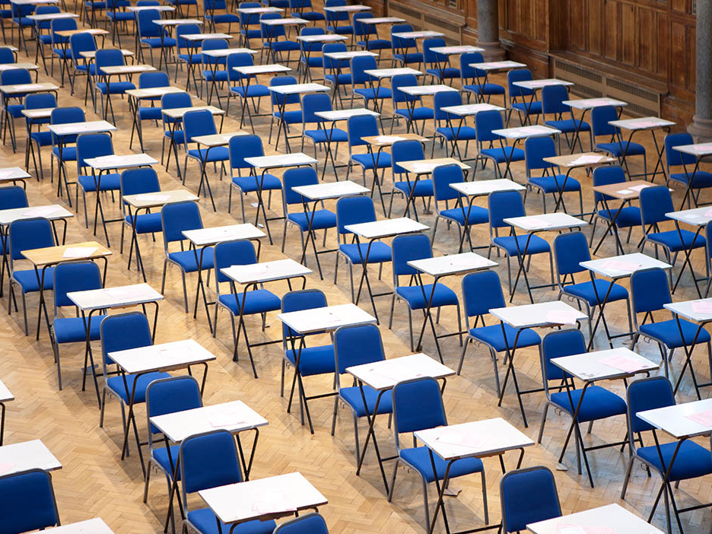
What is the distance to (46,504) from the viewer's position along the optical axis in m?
5.86

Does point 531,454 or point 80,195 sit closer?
point 531,454

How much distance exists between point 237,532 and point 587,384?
252 centimetres

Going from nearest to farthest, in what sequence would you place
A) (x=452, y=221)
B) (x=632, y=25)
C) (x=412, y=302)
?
1. (x=412, y=302)
2. (x=452, y=221)
3. (x=632, y=25)

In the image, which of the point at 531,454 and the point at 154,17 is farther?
the point at 154,17

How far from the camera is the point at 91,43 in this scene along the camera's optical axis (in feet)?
53.6

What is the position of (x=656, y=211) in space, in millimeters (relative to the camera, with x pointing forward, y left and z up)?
(10455, -2878, 528)

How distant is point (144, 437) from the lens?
26.0ft

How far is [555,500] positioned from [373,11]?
1699cm

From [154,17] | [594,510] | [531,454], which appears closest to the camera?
[594,510]

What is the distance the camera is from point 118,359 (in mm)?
7391

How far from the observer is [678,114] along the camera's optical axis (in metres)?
14.3

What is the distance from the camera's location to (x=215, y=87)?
1655 centimetres

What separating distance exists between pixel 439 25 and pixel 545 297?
432 inches

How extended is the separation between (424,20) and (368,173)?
25.0 feet

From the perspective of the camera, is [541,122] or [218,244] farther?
[541,122]

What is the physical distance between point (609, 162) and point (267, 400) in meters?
5.17

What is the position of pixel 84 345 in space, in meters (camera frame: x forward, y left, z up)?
(9.42, 2.34, -0.68)

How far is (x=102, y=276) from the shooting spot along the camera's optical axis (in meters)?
10.6

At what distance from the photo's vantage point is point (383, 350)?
27.7ft

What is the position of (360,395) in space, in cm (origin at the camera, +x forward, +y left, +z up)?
(745, -3, -87)

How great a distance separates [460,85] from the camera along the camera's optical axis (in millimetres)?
17610

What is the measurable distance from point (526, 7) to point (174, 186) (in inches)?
300
